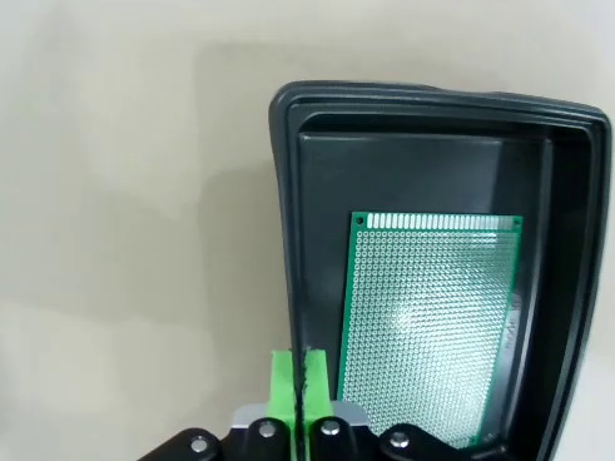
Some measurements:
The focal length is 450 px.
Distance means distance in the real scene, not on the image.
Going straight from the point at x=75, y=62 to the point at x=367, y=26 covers 11.3 cm.
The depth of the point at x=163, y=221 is 16.7 cm.
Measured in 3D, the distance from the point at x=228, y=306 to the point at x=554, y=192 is 14.1 cm.
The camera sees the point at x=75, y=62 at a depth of 15.0 cm.
